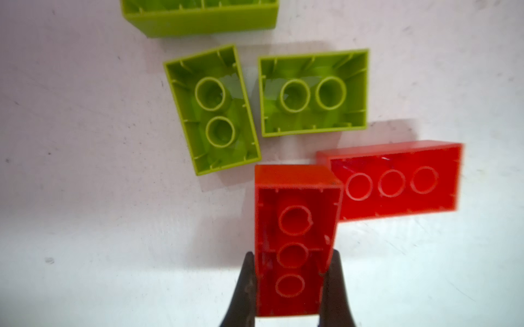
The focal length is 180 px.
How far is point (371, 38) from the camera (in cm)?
9.7
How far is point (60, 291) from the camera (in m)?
0.12
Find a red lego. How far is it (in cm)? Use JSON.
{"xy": [399, 178], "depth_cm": 9.1}
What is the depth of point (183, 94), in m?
0.09
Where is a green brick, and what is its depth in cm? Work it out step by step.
Position in the image: (304, 96)
Endpoints: (260, 97), (366, 89)
Size in the image = √((366 − 260)² + (97 − 89)²) = 106 px
Real size ≈ 5.0 cm
Distance = focal length × real size / size in the image = 180 × 5.0 / 106 = 8.5 cm
